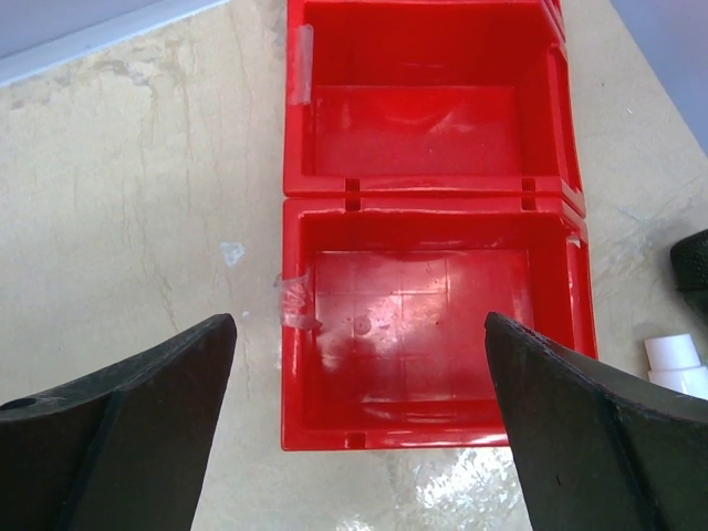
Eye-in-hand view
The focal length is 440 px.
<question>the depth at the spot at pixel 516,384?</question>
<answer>Roughly 121 mm.</answer>
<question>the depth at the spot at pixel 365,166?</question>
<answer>Roughly 302 mm.</answer>
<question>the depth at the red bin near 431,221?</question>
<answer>Roughly 228 mm.</answer>
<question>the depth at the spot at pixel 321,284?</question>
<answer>Roughly 286 mm.</answer>
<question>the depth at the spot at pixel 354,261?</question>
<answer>Roughly 289 mm.</answer>
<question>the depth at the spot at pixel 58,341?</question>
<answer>Roughly 274 mm.</answer>
